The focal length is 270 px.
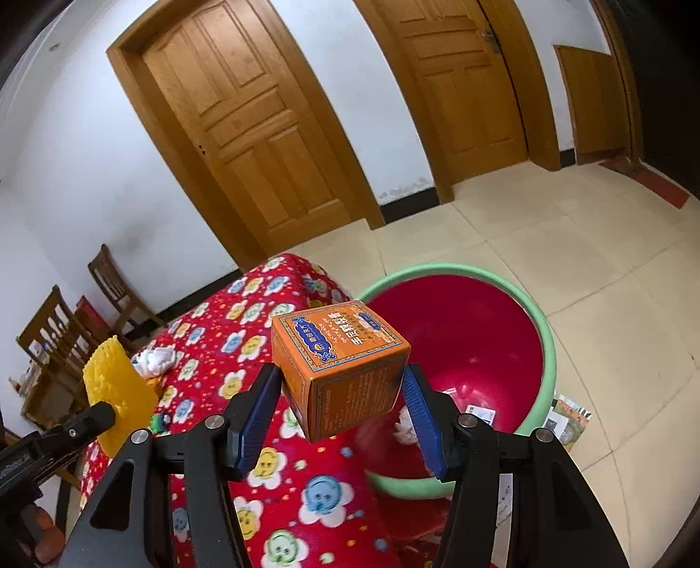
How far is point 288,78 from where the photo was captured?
1115 mm

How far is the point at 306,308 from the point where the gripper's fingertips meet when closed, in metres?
0.207

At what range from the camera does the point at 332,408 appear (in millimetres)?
104

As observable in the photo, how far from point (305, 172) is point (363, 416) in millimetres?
1642

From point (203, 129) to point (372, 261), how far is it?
1.341 metres

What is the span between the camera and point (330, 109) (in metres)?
1.103

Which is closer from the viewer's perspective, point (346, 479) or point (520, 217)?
point (346, 479)

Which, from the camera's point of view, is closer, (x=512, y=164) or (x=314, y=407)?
(x=314, y=407)

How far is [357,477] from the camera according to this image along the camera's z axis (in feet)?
0.501

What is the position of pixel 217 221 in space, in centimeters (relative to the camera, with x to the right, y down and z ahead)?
(-78.0, -47.6, 148.6)

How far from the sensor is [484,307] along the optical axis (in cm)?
28.3

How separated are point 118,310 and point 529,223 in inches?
118.12

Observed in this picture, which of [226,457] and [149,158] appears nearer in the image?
[226,457]

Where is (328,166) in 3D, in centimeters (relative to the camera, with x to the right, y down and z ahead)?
(-9.6, -79.7, 148.5)

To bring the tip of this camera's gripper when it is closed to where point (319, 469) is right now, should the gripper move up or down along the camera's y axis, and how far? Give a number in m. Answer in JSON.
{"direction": "down", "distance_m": 0.081}

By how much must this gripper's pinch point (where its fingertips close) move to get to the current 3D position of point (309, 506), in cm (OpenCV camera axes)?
(-2.4, 10.0, 1.0)

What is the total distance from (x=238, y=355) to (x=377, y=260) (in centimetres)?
110.4

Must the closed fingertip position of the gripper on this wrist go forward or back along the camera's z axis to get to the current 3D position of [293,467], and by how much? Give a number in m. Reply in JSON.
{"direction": "forward", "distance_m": 0.038}

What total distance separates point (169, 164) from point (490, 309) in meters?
1.709

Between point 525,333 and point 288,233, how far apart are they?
1.726 metres

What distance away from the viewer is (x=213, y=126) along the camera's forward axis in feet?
4.167

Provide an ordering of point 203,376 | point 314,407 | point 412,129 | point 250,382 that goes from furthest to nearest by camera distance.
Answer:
point 412,129
point 203,376
point 250,382
point 314,407

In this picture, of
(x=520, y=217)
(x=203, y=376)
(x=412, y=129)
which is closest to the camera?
(x=203, y=376)

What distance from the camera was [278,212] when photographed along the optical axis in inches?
66.33

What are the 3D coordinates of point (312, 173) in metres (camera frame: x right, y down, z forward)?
(-0.194, -0.769, 1.521)

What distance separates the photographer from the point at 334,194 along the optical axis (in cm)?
161.1

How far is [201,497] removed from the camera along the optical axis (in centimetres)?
4.4
